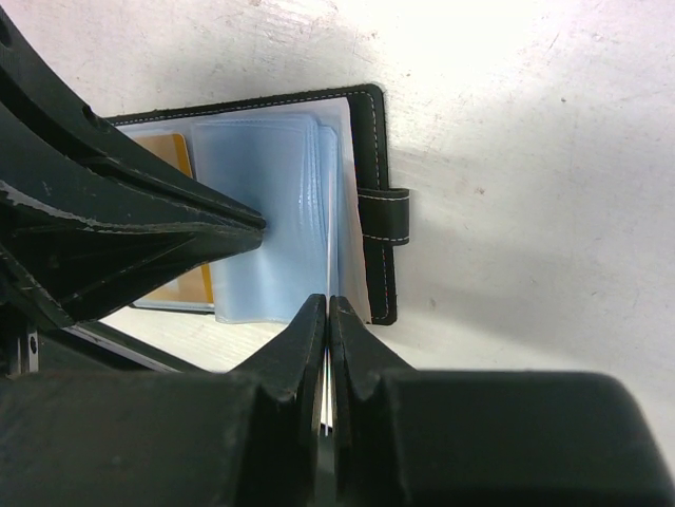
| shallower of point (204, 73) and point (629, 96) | Point (629, 96). |
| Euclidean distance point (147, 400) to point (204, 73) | 179 mm. |
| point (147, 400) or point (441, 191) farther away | Point (441, 191). |
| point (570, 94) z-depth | 142 mm. |
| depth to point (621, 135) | 141 mm. |
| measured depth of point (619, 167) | 144 mm. |
